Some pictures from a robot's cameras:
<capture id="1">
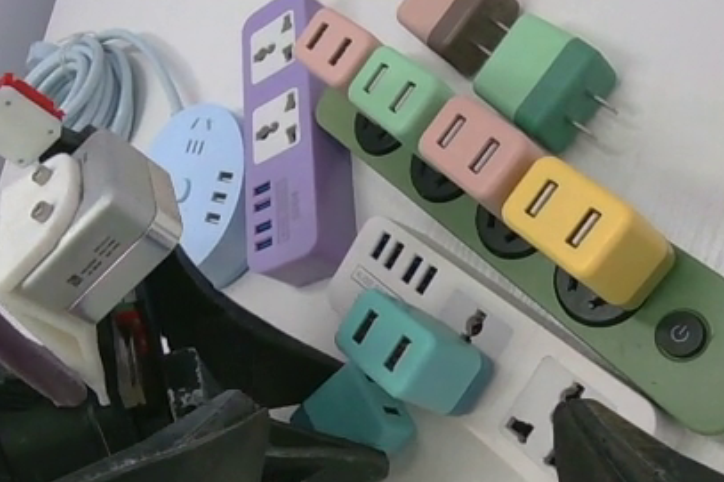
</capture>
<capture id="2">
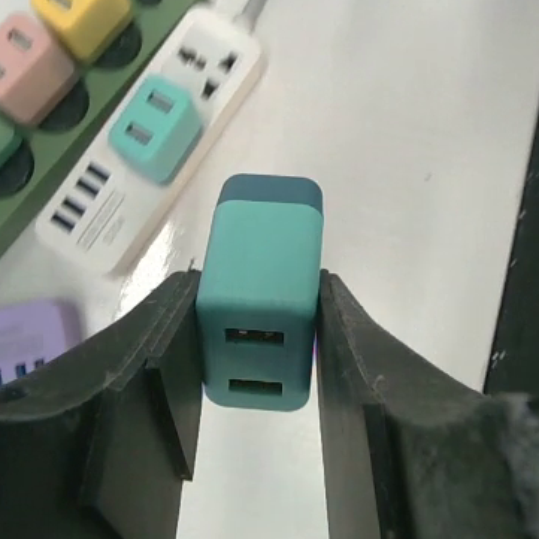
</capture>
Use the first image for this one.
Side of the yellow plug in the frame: right.
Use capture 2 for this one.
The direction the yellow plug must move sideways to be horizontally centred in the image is right.
